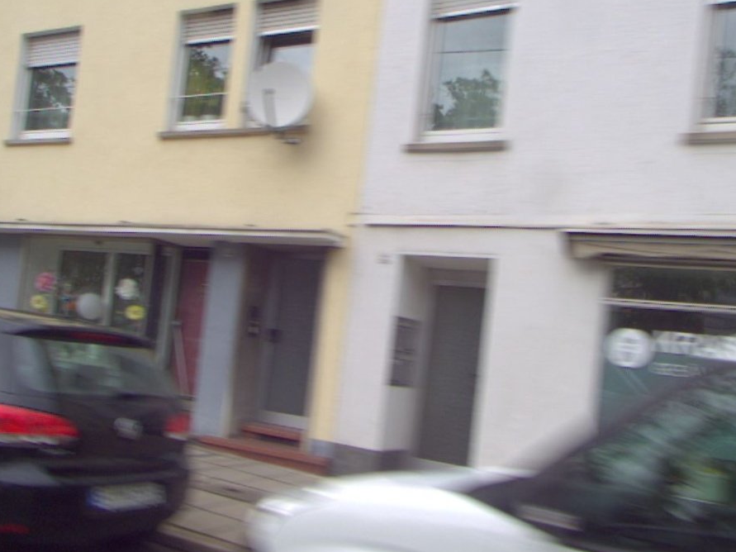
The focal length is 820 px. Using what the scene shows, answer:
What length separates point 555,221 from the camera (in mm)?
7761

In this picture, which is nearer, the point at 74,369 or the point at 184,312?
the point at 74,369

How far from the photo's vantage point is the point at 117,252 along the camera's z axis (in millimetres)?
11111

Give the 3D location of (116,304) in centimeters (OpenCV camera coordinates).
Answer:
(-350, 39, 1121)

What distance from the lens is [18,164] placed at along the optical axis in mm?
11649

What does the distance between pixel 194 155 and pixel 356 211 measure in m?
2.46

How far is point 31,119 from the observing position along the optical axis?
12158 millimetres

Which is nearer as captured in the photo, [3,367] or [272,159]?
[3,367]

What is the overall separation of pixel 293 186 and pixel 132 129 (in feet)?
9.01

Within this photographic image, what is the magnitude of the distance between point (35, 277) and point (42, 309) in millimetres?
550

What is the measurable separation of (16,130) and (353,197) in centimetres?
590

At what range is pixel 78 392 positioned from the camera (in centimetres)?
506

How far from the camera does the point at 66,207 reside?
435 inches

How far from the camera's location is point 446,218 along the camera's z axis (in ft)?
27.3

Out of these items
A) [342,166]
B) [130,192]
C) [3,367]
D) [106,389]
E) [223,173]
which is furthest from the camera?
[130,192]

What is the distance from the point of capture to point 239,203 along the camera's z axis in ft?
31.6

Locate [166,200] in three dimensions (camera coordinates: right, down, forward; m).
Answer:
(-2.51, -0.89, 10.17)

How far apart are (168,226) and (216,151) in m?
1.07

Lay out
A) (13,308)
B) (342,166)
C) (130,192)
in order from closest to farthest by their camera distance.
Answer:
(342,166) → (130,192) → (13,308)

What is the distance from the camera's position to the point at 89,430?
14.4 feet

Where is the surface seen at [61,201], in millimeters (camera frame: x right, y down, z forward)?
(-4176, -967, 11122)

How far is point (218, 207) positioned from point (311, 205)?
1330 millimetres

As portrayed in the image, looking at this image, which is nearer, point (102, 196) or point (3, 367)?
point (3, 367)
